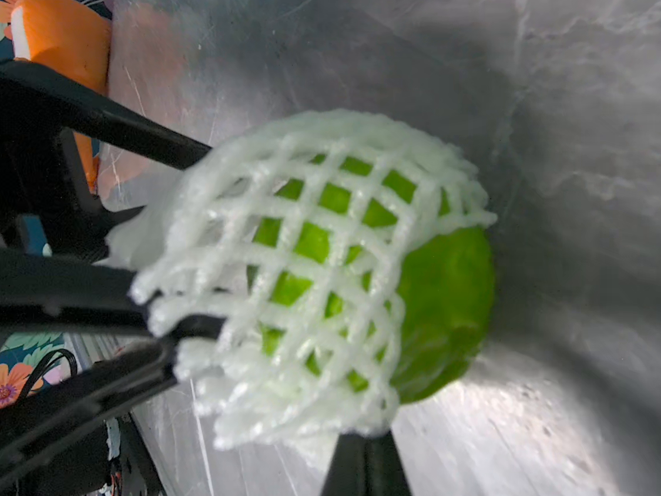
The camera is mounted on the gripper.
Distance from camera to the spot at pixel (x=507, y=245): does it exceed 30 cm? no
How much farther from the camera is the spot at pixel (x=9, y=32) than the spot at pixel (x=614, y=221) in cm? 42.3
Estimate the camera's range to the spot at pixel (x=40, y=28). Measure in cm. 46.5
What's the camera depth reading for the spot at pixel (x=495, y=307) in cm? 12.8
